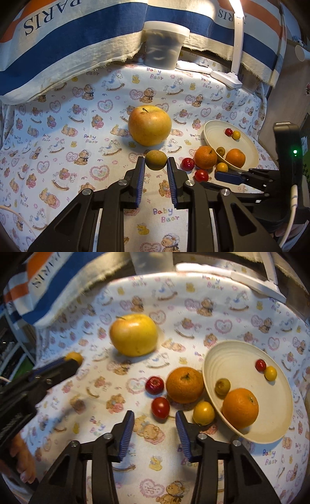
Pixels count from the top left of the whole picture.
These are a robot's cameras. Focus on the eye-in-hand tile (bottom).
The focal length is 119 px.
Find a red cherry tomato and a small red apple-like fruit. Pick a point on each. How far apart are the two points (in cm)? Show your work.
Red cherry tomato: at (160, 407), depth ≈ 14.1 cm
Small red apple-like fruit: at (154, 385), depth ≈ 16.1 cm
Gap across the image ≈ 2.7 cm
Depth gap = 16.1 − 14.1 = 2.0 cm
Distance = √(gap across the image² + depth gap²) = √(2.7² + 2.0²) = 3.4 cm
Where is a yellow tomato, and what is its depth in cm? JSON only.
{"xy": [204, 413], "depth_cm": 12.4}
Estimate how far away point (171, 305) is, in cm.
18.5
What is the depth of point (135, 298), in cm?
18.7
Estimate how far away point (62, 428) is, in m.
0.15
